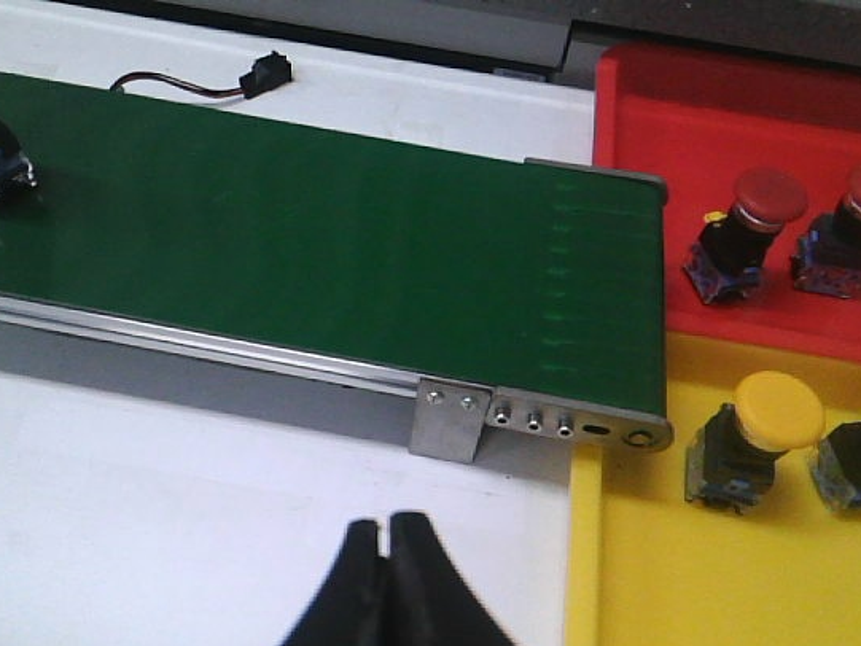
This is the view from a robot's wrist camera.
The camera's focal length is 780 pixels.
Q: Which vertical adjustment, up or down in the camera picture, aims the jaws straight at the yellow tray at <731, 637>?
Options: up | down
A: down
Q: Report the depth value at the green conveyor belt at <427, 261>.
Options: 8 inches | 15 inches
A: 15 inches
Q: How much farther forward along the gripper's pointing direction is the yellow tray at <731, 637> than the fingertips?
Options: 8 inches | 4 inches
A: 8 inches
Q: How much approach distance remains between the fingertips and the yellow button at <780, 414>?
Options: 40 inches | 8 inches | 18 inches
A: 8 inches
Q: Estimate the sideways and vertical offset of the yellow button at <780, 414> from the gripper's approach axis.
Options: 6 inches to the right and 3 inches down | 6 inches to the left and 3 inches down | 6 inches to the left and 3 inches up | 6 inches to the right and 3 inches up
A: 6 inches to the right and 3 inches down
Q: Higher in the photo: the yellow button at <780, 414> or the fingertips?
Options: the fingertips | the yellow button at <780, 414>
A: the yellow button at <780, 414>
